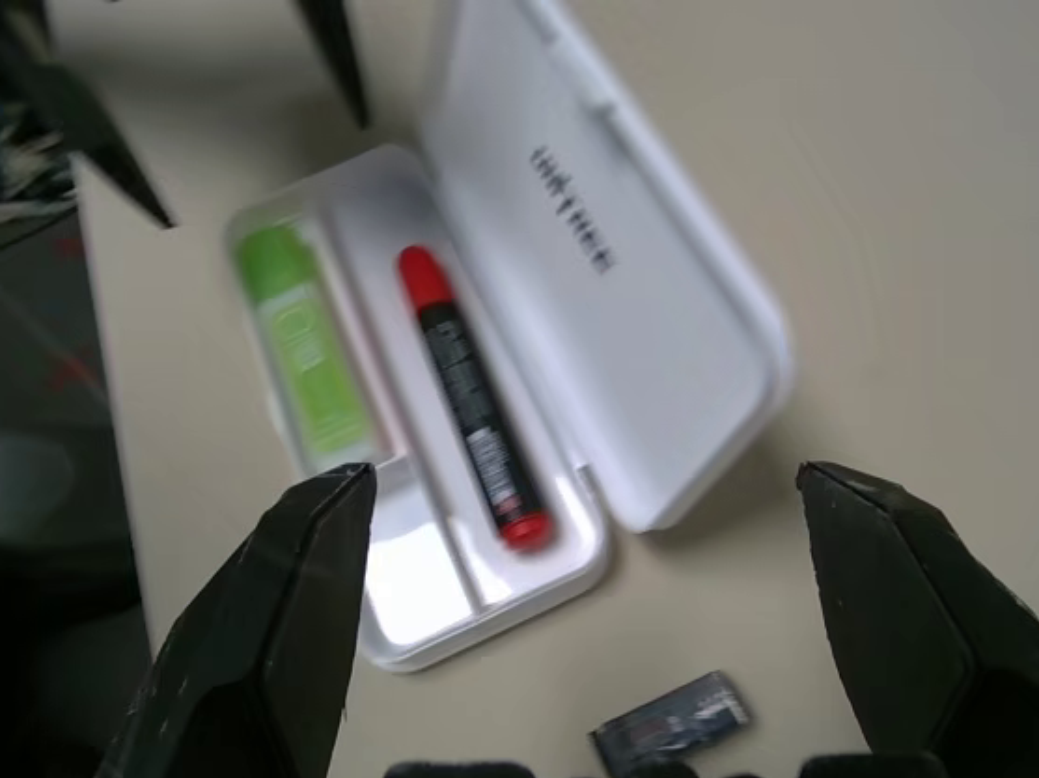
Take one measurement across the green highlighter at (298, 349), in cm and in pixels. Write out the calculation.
True size ~ 2.6 cm
Opposite edges: (272, 359), (339, 336)
Size in pixels = sqrt((339 - 272)**2 + (359 - 336)**2) = 71 px
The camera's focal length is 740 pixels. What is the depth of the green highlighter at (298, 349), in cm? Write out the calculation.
Depth = focal length * true size / size in pixels = 740 * 2.6 / 71 = 27.1 cm
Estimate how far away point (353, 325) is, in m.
0.27
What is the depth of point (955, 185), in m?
0.27
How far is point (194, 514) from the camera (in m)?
0.26
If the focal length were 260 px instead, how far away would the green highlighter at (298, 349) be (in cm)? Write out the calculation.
Depth = focal length * true size / size in pixels = 260 * 2.6 / 71 = 9.5 cm
